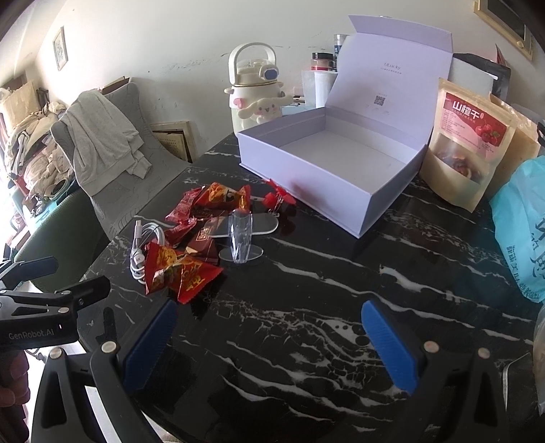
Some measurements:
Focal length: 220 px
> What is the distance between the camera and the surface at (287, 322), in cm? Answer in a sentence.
The range from the camera to the surface at (287, 322) is 17.1 centimetres.
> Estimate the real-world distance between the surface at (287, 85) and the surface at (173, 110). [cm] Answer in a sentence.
In the real scene, the surface at (287, 85) and the surface at (173, 110) are separated by 55.3 centimetres, point to point.
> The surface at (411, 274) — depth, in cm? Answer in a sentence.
Measured from the camera, the surface at (411, 274) is 19.3 centimetres away.
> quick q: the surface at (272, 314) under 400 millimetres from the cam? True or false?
True
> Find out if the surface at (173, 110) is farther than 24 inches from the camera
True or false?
True
